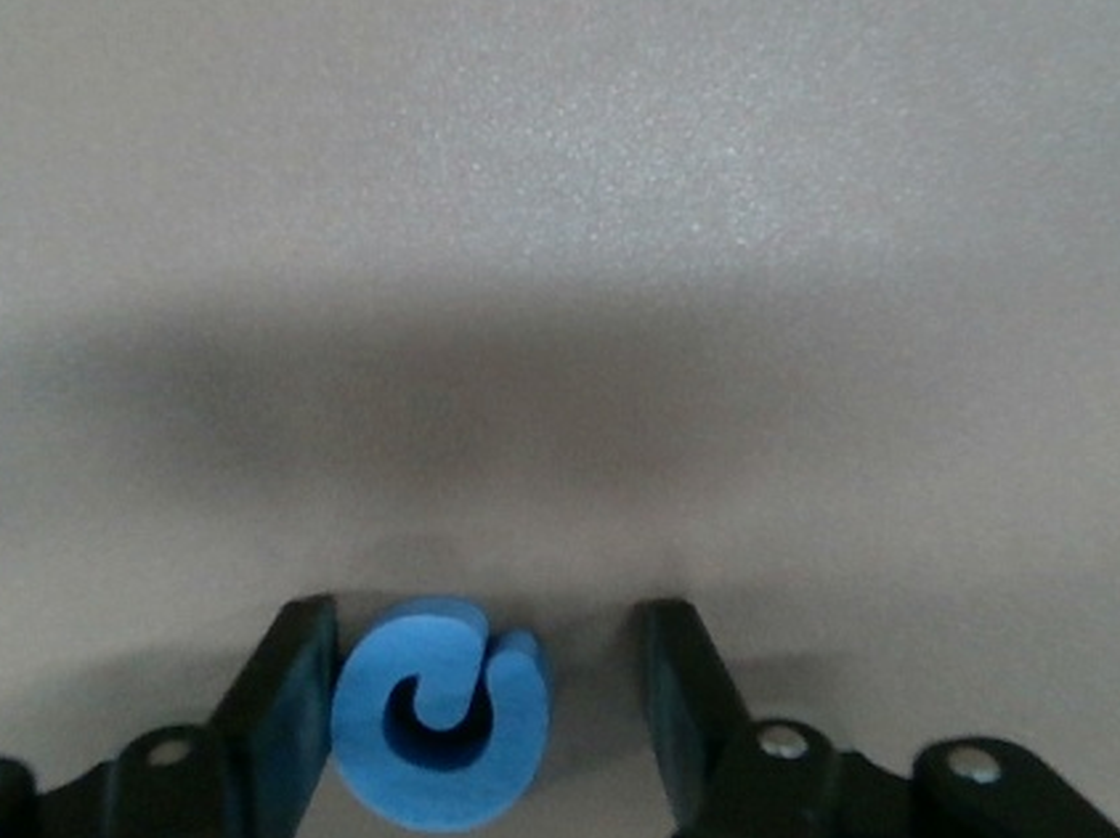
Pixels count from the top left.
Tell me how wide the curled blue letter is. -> Roughly 0.030 meters.
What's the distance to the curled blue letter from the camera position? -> Roughly 0.142 meters.
